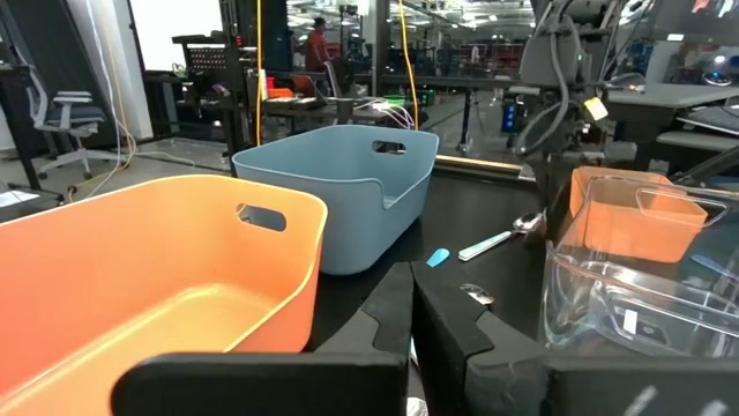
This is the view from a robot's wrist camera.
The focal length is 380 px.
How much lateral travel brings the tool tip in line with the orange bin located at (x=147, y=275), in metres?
0.217 left

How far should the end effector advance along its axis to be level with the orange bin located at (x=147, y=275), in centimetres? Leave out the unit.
20.2

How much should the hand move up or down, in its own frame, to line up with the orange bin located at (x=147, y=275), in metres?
0.115 down

